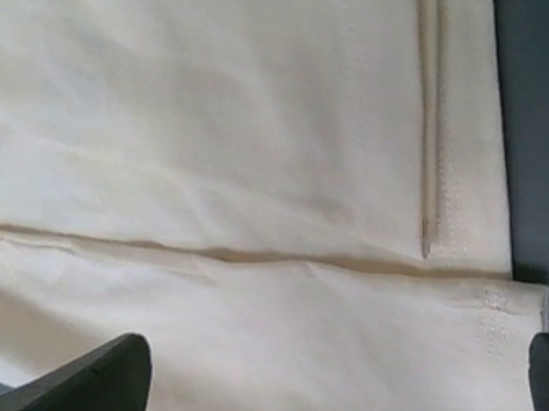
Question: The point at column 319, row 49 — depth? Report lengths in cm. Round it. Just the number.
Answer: 17

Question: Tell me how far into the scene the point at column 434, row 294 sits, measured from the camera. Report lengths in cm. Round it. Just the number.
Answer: 19

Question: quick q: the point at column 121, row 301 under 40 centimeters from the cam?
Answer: Yes.

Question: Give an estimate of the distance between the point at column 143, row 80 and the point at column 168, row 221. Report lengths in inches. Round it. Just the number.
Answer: 2

